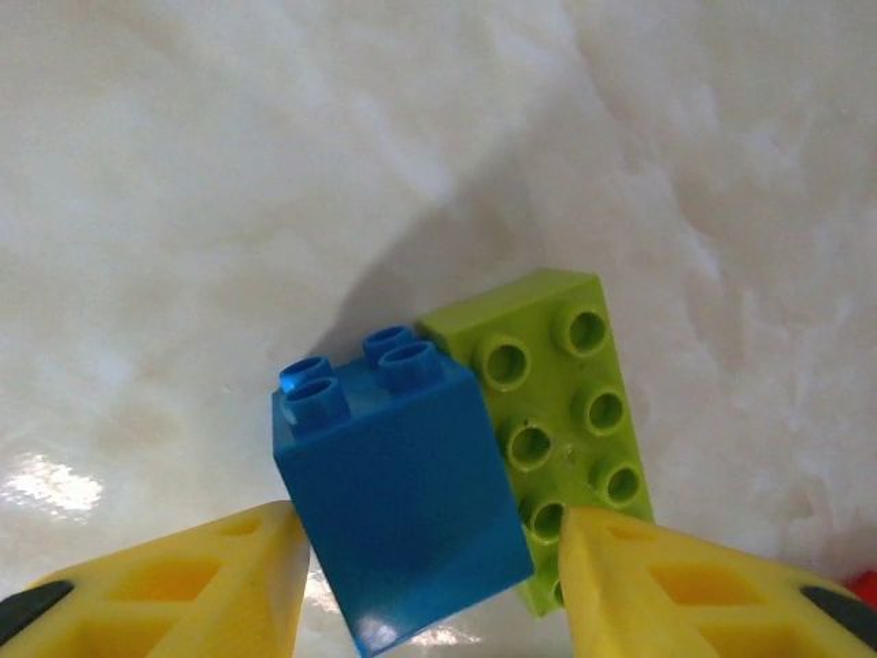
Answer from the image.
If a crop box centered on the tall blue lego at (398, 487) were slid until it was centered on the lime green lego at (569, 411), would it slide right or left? Right.
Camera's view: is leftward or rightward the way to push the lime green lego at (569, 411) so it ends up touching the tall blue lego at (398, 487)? Leftward.
